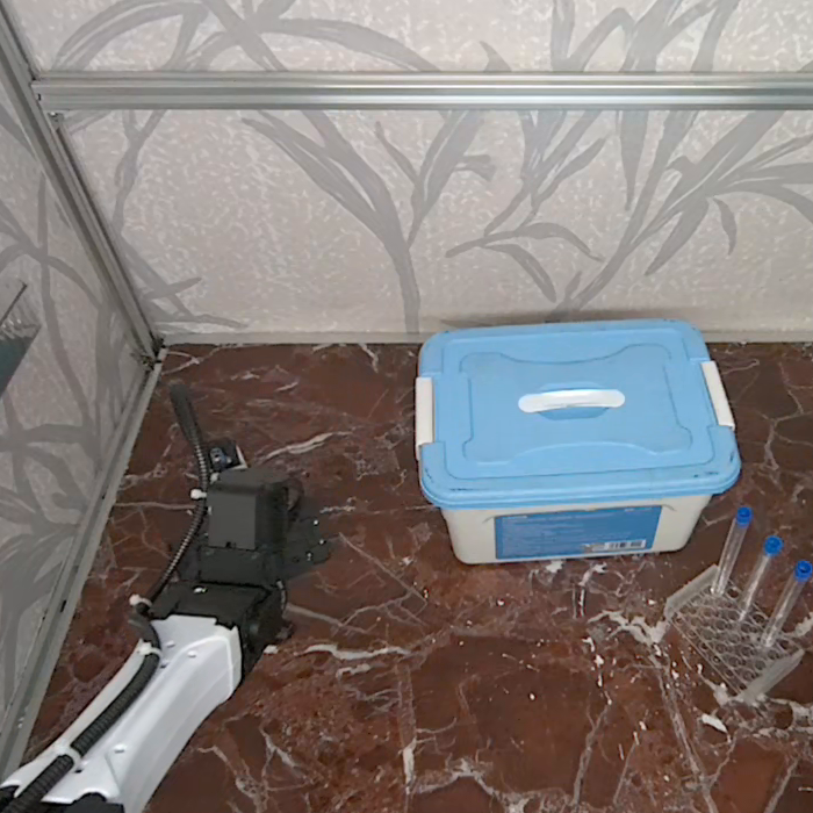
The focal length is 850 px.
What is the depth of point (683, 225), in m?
1.144
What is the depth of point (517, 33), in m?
0.938
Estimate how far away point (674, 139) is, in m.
1.043
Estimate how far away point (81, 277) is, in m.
1.114
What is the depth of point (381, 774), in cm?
85.3
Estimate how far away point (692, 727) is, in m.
0.885
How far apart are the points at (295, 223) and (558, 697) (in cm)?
68.2
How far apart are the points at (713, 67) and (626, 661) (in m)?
0.672
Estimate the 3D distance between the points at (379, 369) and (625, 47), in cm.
53.5
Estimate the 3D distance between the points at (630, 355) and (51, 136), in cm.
71.3
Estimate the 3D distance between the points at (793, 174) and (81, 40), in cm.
84.5
